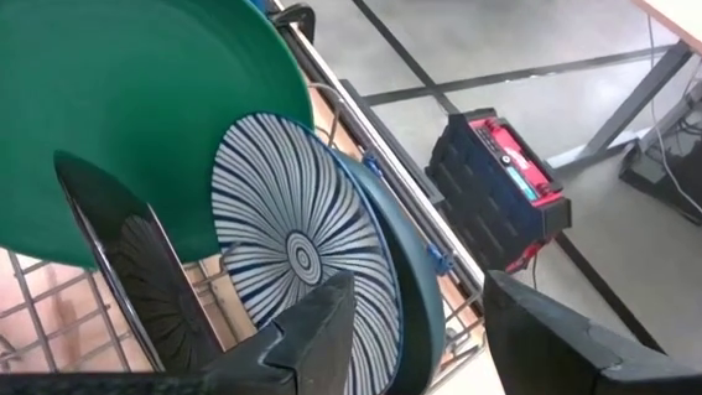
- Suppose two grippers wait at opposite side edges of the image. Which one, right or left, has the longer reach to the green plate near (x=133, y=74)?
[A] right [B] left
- [A] right
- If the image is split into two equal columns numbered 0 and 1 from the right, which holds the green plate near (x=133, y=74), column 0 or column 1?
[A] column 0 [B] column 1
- [B] column 1
